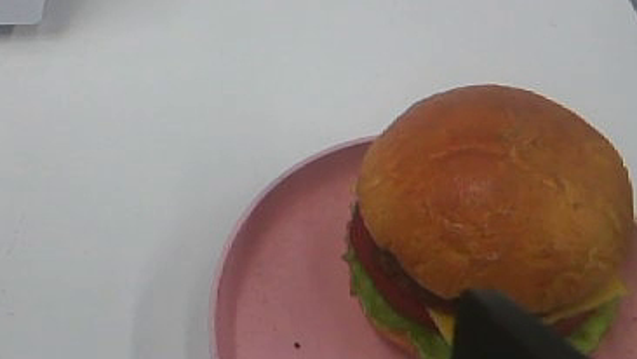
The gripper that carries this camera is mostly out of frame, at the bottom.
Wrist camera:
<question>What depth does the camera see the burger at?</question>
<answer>I'd say 32 centimetres.</answer>
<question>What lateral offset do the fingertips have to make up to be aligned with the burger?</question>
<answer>It's 11 centimetres to the right.</answer>
